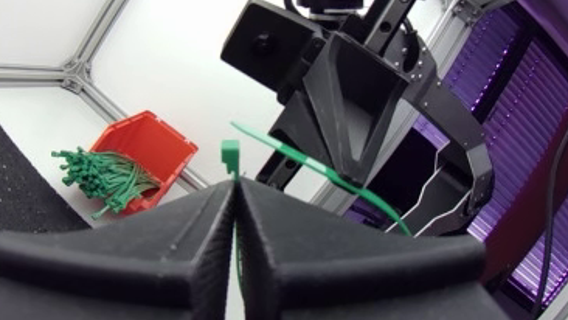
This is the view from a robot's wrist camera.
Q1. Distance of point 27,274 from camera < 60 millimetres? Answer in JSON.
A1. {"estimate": true}

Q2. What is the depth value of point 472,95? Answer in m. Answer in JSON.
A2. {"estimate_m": 2.488}

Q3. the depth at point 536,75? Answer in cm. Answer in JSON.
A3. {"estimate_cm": 229.5}

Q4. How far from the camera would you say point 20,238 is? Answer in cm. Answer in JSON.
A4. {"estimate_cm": 3.9}

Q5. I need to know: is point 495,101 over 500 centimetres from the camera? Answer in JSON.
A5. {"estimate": false}

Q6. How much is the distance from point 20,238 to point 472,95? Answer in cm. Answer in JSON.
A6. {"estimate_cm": 293.3}

